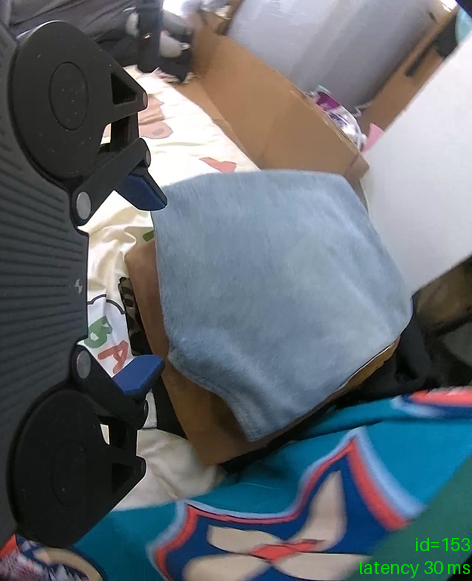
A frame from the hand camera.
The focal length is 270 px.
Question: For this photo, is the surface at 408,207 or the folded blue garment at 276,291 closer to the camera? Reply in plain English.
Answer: The folded blue garment at 276,291 is closer.

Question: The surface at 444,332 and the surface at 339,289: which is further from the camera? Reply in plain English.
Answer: The surface at 444,332, I'd say.

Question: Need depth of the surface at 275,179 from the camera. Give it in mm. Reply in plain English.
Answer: Close to 306 mm.

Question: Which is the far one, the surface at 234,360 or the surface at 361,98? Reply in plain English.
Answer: Farther: the surface at 361,98

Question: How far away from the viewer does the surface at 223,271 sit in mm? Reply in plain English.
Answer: 235 mm, roughly.

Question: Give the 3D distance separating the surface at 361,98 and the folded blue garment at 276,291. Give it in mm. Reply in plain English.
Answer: About 755 mm, straight-line.

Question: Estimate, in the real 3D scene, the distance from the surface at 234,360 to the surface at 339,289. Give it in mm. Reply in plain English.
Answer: Best guess: 145 mm.

